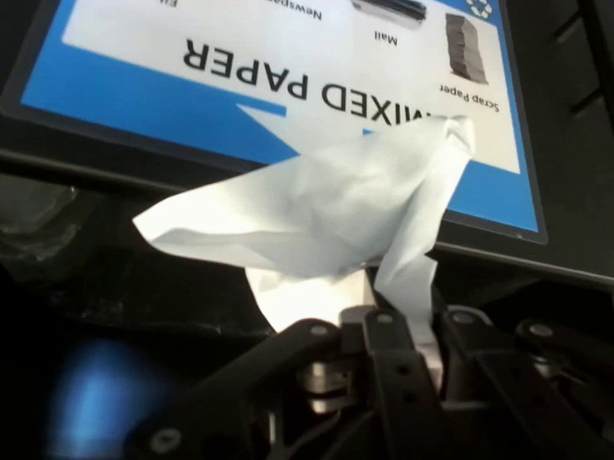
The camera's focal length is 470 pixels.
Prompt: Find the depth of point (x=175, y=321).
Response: The camera is 565 mm from point (x=175, y=321).

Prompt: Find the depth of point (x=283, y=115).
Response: The camera is 248 mm from point (x=283, y=115).

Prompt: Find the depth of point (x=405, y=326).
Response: The camera is 125 mm from point (x=405, y=326).

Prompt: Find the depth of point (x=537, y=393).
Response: The camera is 89 mm from point (x=537, y=393).

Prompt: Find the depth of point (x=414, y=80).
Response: The camera is 293 mm from point (x=414, y=80).

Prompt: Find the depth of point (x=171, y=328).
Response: The camera is 567 mm from point (x=171, y=328).

